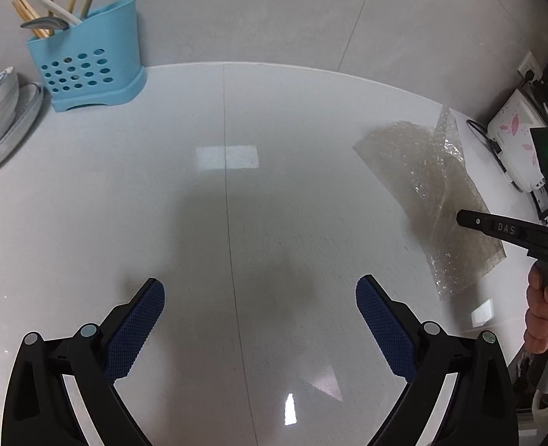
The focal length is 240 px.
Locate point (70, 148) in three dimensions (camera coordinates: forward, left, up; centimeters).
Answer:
(19.7, 23.9, 8.7)

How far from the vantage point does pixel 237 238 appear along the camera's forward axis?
19.4 centimetres

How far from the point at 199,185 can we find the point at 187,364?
0.498 feet

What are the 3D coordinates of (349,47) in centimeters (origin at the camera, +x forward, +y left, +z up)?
(30.1, -12.9, 28.3)

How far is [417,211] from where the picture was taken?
24.5 cm

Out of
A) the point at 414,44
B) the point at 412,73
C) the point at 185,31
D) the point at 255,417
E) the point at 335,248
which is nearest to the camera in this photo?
the point at 255,417

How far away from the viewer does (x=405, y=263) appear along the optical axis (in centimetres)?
21.4

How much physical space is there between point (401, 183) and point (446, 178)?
109 millimetres

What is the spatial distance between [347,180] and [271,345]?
0.176 m

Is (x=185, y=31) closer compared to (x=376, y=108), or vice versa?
(x=185, y=31)

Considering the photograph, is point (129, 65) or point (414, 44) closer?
point (129, 65)

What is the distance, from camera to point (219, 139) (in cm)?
23.5

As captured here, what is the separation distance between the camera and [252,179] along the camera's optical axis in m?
0.221

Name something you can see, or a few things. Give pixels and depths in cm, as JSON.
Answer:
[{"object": "blue cutlery caddy", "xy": [86, 65], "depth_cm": 17.0}]

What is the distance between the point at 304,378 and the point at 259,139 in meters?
0.230

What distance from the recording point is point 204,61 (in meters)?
0.296

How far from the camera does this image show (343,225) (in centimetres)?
21.9

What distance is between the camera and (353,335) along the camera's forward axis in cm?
17.7
